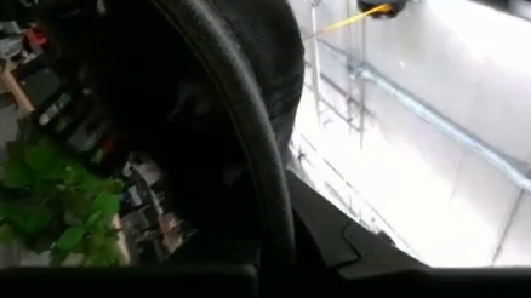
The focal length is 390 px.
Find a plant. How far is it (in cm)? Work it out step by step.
Location: (55, 204)
Edges: (3, 177), (117, 243)
Apparent span = sqrt((117 - 3)^2 + (243 - 177)^2) = 132 px
Real span: about 18.5 cm
Depth = focal length * real span / apparent span = 390 * 18.5 / 132 = 54.7 cm
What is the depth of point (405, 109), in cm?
298.0
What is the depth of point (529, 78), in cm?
197.6
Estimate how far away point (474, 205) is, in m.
2.694
